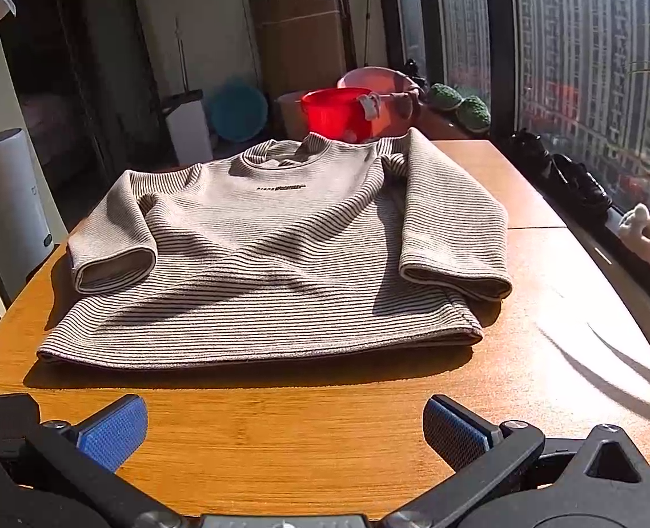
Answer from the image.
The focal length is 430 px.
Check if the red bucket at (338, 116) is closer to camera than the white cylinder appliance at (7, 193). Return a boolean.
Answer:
false
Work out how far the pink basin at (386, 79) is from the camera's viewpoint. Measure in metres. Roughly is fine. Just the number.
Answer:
2.23
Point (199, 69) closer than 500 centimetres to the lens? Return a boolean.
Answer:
true
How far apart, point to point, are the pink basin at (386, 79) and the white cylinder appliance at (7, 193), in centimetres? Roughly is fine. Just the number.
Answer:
211
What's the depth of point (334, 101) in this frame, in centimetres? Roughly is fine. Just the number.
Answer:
195
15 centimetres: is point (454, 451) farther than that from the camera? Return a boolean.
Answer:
false
